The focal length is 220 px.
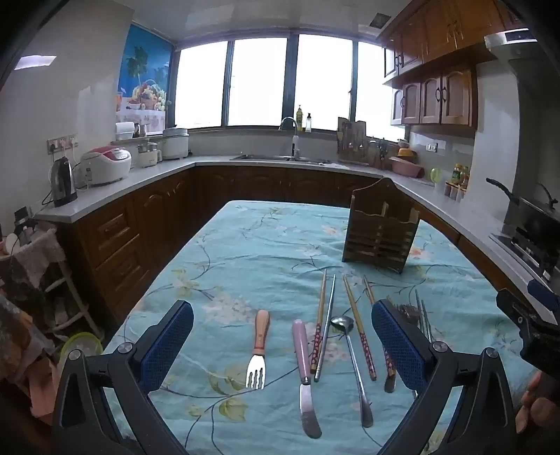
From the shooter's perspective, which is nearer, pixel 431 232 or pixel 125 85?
pixel 431 232

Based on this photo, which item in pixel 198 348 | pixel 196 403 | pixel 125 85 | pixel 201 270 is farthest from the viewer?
pixel 125 85

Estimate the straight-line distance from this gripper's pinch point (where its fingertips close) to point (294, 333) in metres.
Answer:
0.12

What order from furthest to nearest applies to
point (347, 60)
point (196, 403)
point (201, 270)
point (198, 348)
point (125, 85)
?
point (347, 60)
point (125, 85)
point (201, 270)
point (198, 348)
point (196, 403)

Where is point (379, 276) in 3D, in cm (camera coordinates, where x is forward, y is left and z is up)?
(33.6, -15.6, -6.6)

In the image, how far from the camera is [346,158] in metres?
1.78

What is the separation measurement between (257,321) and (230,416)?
117 mm

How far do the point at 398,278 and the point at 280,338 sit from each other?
0.23m

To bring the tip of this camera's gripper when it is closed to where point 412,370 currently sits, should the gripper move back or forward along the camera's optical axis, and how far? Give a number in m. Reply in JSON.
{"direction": "back", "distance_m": 0.065}

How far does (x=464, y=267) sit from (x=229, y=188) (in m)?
1.41

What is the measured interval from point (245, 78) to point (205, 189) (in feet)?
4.13

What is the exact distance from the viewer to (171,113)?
170.4 centimetres

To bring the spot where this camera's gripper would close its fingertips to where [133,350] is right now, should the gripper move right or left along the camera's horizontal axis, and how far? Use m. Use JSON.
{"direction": "left", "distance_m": 0.058}

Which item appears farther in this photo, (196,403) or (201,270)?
(201,270)

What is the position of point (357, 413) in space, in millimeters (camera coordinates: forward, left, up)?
(134, -61, -147)

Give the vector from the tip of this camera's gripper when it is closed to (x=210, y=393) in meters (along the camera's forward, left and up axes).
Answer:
(0.021, 0.064, -0.103)

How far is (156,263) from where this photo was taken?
1049 millimetres

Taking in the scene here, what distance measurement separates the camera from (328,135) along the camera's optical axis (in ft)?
5.86

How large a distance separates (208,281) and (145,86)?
1907mm

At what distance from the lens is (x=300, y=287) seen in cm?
30.9

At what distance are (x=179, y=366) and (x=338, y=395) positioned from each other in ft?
0.50

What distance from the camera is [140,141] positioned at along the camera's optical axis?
1.30 m

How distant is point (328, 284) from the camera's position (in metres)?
0.32

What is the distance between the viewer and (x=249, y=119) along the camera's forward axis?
1.92 metres

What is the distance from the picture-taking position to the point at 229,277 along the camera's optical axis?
322 millimetres

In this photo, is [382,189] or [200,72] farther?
[200,72]

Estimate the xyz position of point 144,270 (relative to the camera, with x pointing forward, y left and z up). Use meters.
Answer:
(0.955, 0.702, -0.171)
